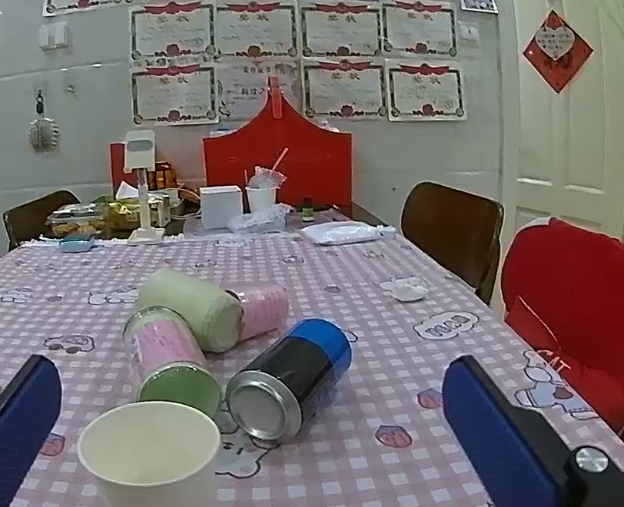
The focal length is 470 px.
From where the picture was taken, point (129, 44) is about 129.0 cm away.
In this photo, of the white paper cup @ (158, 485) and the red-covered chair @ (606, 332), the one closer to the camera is the white paper cup.
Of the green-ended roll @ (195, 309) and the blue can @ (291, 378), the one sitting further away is the green-ended roll.
